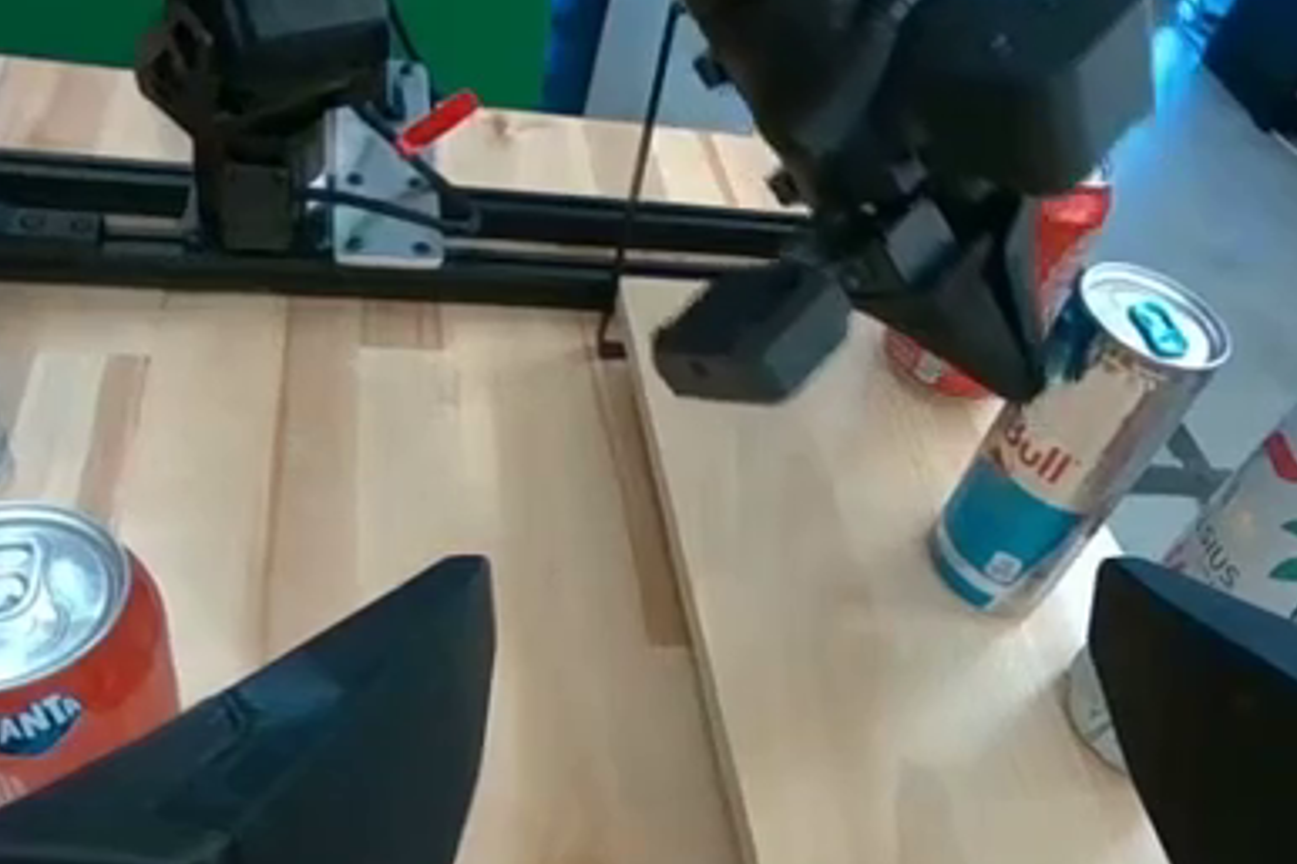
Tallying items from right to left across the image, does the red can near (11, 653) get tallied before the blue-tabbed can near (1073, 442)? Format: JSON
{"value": "no"}

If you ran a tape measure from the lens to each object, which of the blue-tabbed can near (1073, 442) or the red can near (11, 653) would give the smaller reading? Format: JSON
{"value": "the red can"}

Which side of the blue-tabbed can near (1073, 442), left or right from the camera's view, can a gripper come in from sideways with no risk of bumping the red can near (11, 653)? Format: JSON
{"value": "right"}

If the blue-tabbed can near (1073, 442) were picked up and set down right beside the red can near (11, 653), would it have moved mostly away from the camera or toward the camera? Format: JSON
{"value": "toward the camera"}

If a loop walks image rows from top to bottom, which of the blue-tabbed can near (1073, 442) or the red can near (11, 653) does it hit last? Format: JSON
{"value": "the red can"}

